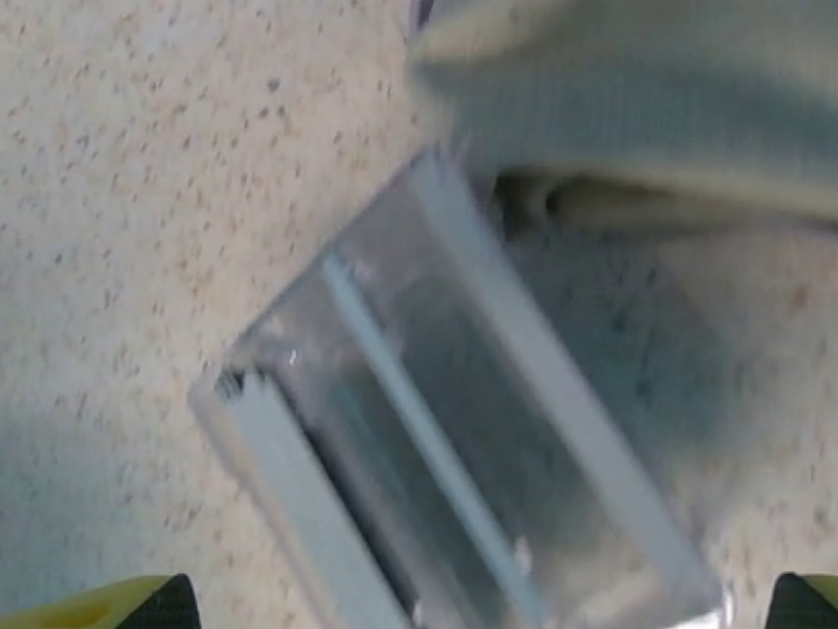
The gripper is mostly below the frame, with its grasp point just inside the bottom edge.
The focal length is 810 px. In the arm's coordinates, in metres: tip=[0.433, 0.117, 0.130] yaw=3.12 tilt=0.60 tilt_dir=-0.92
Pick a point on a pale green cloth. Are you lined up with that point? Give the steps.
Pale green cloth: pixel (695, 1)
Where the gripper would land, going straight down: (668, 452)
Error right in the picture: about 0.011 m
Error up in the picture: about 0.102 m
Picture right, in the arm's axes = (cos(yaw), sin(yaw)) = (cos(3.12), sin(3.12)) = (-1.000, 0.022)
Picture up, in the arm's axes = (-sin(yaw), cos(yaw)) = (-0.022, -1.000)
Move = error right * picture right + error up * picture up = 0.011 * (-1.000, 0.022) + 0.102 * (-0.022, -1.000) = (-0.013, -0.102) m
Goal = tip + move = (0.433, 0.117) + (-0.013, -0.102) = (0.420, 0.015) m
Distance to move = sqrt((-0.013)^2 + (-0.102)^2) = 0.103 m
Lined up (within 0.02 m)? 0.103 >= 0.02, so no
